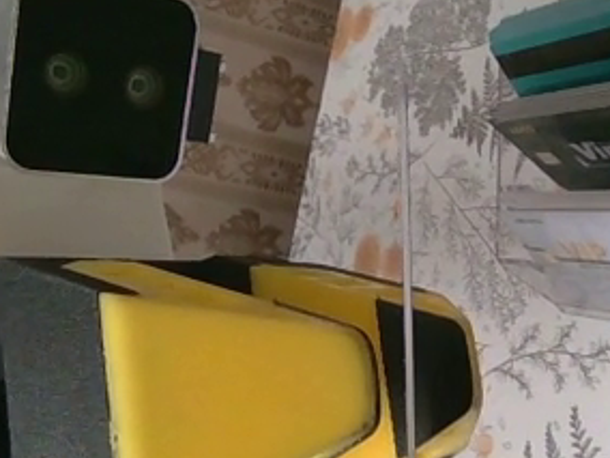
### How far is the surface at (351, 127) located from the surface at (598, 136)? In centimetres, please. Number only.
35.1

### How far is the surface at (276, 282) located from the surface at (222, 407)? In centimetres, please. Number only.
5.5

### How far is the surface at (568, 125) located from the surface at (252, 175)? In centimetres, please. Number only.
47.8

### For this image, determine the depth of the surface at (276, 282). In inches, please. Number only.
6.8

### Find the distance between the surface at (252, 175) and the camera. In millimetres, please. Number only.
783

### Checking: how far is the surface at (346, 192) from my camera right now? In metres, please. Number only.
0.651

